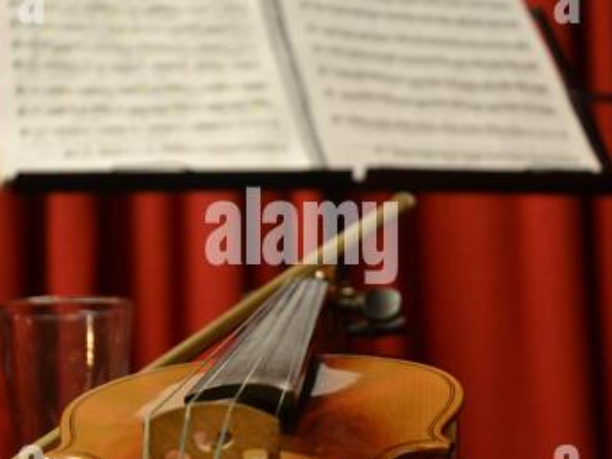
(1) How far is the clear glass tumbler at pixel column 59, row 354 from where the picture was taken?
(1) 154.9 centimeters
(2) 73.9 centimeters
(3) 107.0 centimeters
Solution: 2
(2) Say how far the violin bridge at pixel column 200, row 450 is from the clear glass tumbler at pixel column 59, row 354.
(1) 24.8 centimeters
(2) 11.5 centimeters
Solution: 1
(3) Depth to the violin body, please.
(1) 55.5 centimeters
(2) 99.4 centimeters
Solution: 1
(4) distance from camera to pixel column 320, row 29?
(1) 115.8 centimeters
(2) 211.2 centimeters
(3) 34.8 centimeters
(4) 63.5 centimeters
Solution: 4
(5) Next: depth of pixel column 380, row 79 minus depth of the violin bridge at pixel column 200, row 450.
(1) 11.3 centimeters
(2) 6.0 centimeters
Solution: 1
